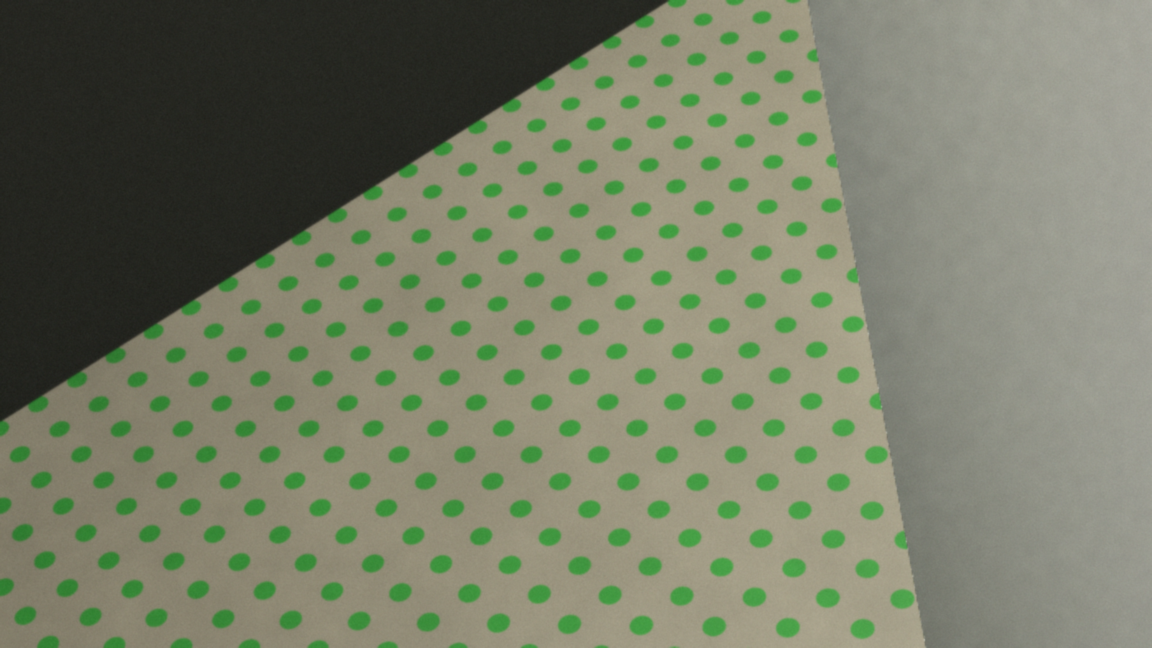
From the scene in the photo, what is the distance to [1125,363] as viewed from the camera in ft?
0.969

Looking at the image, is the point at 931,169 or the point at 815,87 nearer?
the point at 931,169

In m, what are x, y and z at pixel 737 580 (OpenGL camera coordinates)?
(0.059, -0.093, -0.925)

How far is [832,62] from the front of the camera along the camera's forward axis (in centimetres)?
28.7

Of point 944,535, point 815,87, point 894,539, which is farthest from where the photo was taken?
point 815,87

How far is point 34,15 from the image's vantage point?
37.31 inches

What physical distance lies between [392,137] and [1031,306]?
32.16 inches

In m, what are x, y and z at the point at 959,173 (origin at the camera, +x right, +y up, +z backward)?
(0.042, 0.017, -0.281)

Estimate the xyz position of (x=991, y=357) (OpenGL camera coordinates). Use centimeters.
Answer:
(4.9, -0.4, -29.9)

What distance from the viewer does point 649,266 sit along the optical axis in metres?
1.041

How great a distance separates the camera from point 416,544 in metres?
0.962

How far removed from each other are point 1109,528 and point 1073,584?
0.039ft

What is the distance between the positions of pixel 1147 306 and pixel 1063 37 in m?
0.041

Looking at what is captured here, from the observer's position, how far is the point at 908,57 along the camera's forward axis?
0.273 meters

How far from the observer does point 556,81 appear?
3.705 feet

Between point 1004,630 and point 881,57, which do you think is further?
point 1004,630

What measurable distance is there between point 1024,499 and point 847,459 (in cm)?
64.3

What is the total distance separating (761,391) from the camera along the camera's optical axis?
985mm

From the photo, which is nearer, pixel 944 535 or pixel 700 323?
pixel 944 535

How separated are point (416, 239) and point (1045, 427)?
2.567ft

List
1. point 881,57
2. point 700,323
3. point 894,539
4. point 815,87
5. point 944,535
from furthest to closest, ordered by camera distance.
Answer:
point 815,87, point 700,323, point 894,539, point 944,535, point 881,57

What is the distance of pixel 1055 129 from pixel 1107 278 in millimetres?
22

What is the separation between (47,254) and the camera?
101.2cm
